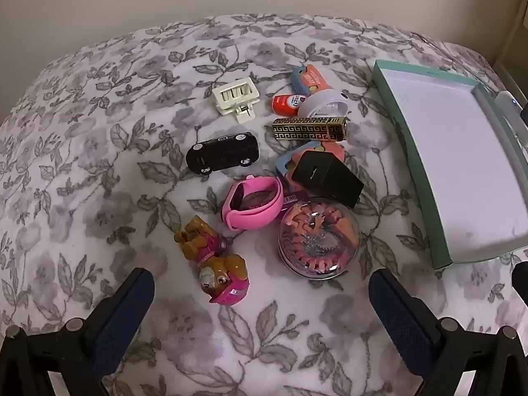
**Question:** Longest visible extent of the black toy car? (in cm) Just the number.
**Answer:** 7.4

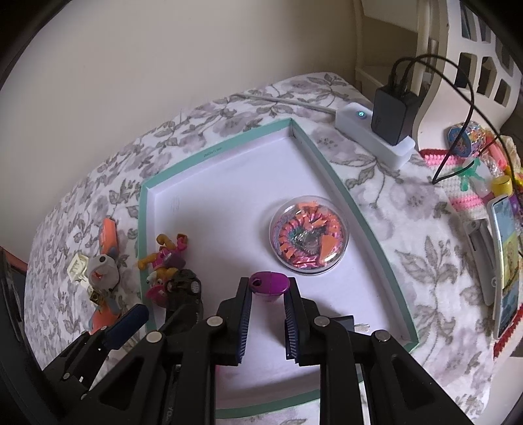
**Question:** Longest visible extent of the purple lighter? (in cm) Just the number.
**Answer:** 2.4

